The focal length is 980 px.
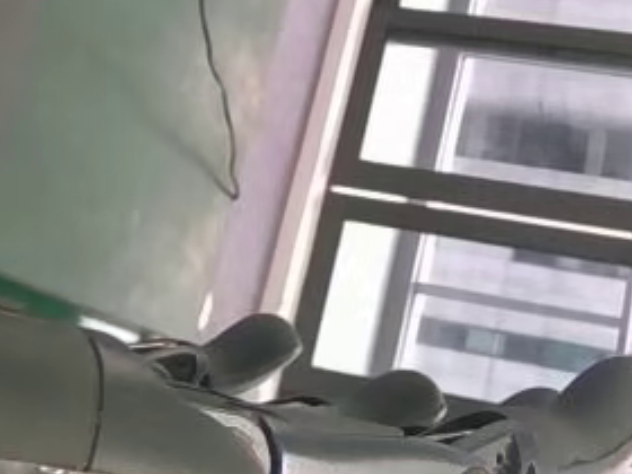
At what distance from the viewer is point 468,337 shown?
276.5cm

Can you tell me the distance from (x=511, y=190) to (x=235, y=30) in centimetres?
220.0

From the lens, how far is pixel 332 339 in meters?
2.907

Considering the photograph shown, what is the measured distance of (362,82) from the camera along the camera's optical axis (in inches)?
121.43

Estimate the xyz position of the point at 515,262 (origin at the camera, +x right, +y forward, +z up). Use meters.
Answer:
(0.580, 2.774, -0.073)

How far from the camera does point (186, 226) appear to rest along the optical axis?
72.1 centimetres

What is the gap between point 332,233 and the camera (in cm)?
298.2

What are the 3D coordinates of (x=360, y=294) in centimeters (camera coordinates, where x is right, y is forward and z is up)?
(13.9, 291.4, -16.6)

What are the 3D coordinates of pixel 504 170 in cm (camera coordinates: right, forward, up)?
(56.8, 286.3, 20.0)

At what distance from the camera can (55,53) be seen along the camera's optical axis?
20.77 inches

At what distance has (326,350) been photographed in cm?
290.5

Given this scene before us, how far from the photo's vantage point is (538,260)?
2751 millimetres

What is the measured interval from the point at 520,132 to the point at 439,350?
27.42 inches

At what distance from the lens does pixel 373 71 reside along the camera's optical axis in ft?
10.133

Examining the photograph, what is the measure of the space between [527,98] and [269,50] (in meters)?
2.230
